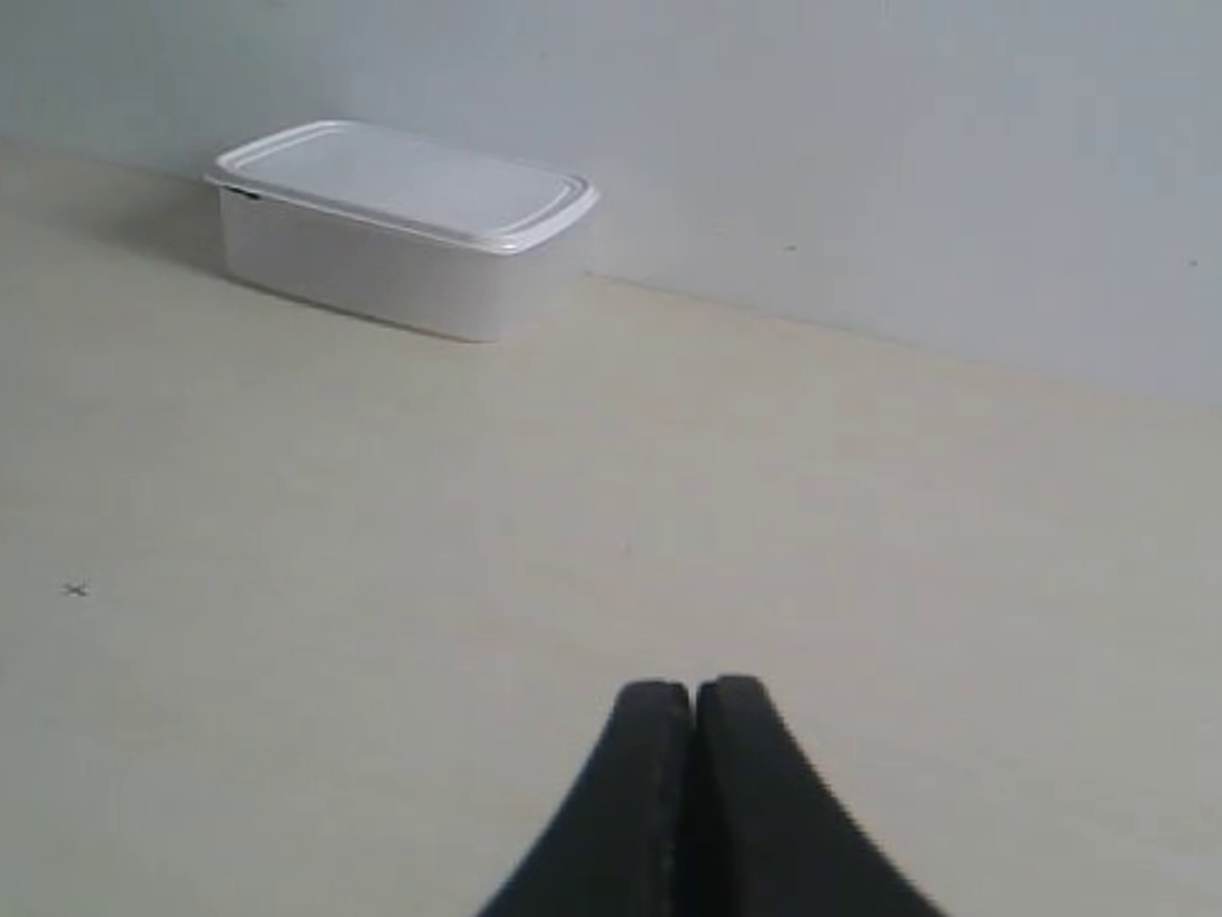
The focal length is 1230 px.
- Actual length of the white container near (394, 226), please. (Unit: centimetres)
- about 19.5 centimetres
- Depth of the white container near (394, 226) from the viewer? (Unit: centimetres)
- about 61.6 centimetres
